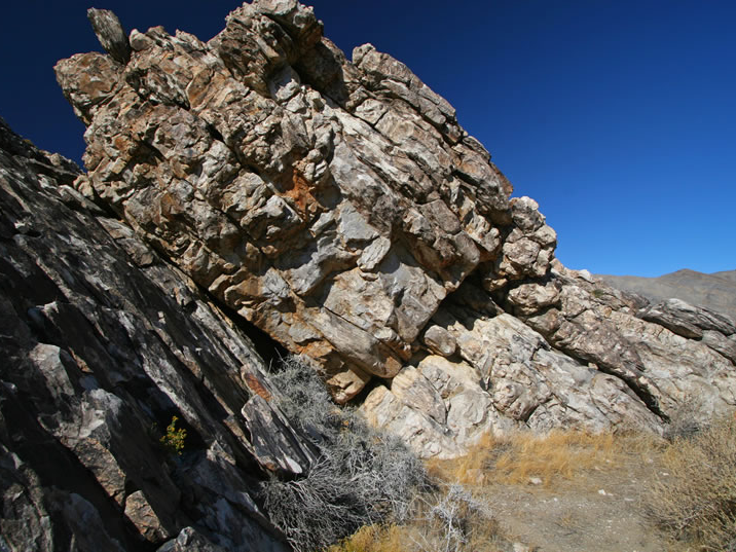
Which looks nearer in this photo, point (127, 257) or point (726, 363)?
point (127, 257)

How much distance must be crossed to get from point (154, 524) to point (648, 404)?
1487cm

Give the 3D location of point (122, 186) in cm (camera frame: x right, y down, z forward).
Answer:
(-679, -248, 976)

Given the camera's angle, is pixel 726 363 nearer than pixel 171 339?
No

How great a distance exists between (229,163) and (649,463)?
13.5 meters

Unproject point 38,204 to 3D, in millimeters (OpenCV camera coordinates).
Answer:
(-6729, -1468, 7195)

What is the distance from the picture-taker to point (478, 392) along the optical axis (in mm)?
11112

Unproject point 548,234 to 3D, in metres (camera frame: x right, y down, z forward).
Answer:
(7.00, -1.59, 13.61)

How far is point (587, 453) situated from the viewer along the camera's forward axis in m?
9.50

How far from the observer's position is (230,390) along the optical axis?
23.1 feet

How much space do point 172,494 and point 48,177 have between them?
1036 cm

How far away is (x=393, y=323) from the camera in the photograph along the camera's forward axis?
10389mm

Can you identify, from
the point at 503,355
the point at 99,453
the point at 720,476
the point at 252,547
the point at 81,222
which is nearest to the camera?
the point at 99,453

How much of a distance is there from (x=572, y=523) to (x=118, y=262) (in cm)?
1055

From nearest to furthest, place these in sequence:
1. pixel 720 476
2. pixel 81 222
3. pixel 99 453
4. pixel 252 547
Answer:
pixel 99 453 < pixel 252 547 < pixel 720 476 < pixel 81 222

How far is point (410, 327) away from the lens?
1084 cm

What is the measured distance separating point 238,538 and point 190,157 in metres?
8.52

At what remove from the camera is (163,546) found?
348 centimetres

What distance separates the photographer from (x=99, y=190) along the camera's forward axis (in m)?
9.91

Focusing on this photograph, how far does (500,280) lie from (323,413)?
8.29 metres

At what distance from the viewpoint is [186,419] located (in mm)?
5232

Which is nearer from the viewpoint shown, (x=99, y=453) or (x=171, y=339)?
(x=99, y=453)

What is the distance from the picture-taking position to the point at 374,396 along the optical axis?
35.8ft
